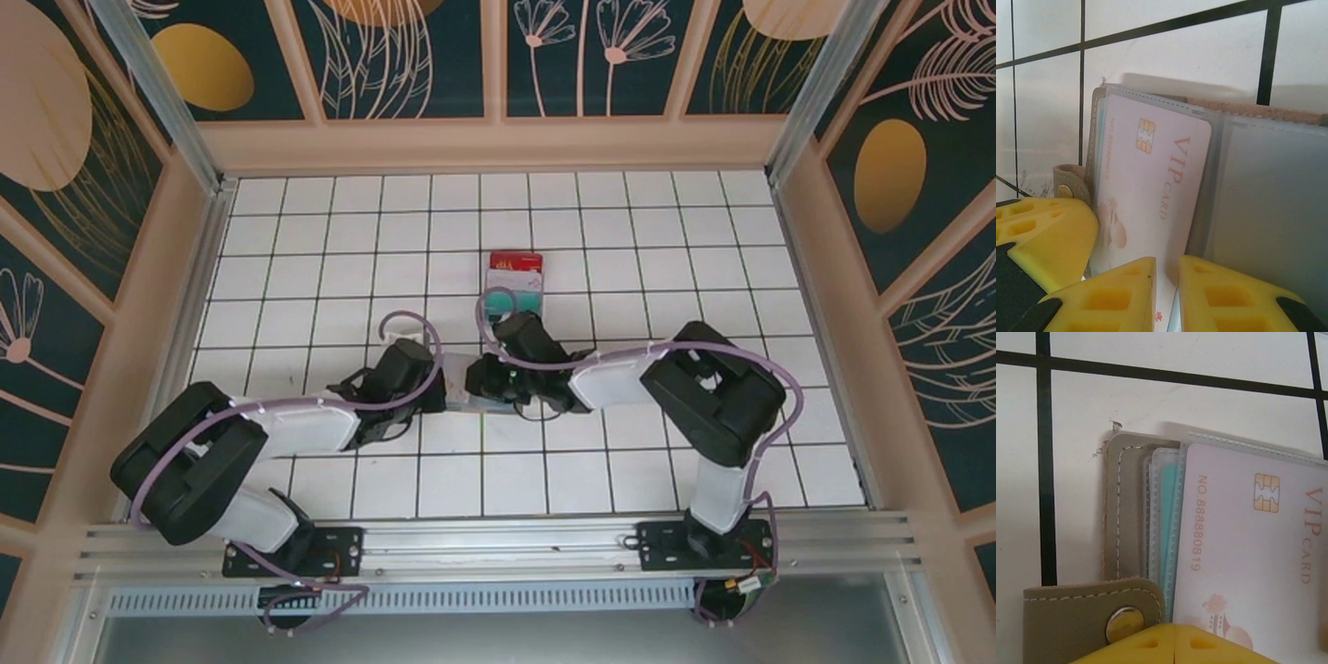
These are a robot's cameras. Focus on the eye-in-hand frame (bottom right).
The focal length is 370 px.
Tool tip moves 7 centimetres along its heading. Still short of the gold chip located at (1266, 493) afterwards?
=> No.
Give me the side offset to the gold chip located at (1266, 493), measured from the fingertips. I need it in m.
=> Right: 0.027 metres.
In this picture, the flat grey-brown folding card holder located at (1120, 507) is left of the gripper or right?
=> Left.
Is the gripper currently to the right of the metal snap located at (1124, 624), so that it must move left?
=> Yes.
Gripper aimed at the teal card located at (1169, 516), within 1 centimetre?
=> No.
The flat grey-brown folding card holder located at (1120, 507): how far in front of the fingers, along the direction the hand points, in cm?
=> 2.4 centimetres.
